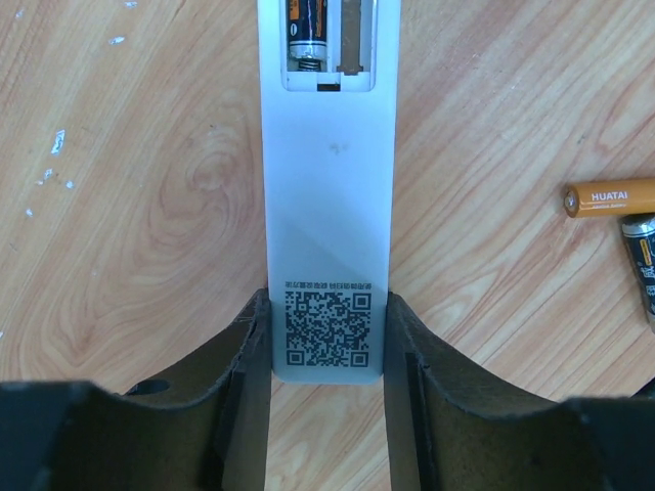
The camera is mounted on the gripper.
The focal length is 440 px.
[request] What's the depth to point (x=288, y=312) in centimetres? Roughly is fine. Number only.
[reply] 13
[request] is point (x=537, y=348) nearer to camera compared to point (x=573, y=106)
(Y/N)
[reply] N
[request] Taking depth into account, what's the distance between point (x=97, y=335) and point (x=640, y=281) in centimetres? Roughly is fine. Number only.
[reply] 19
